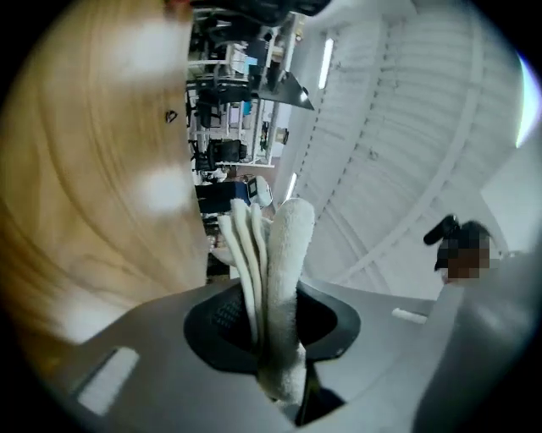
Input: What distance separates the surface at [318, 147] from the camera?
Output: Approximately 2.95 m
Input: I'd like to know how much farther the surface at [290, 117] is than the surface at [279, 96] from where the camera is.
Output: Approximately 2.17 m
Input: I want to know how far the surface at [236, 122] is from the camera.
Output: Approximately 2.34 m
Input: Which one is more distant from the lens: the surface at [232, 155] or the surface at [369, 280]?
Output: The surface at [232, 155]
Input: What's the distance to the surface at [373, 150] from the camera position?
Output: Approximately 1.61 m
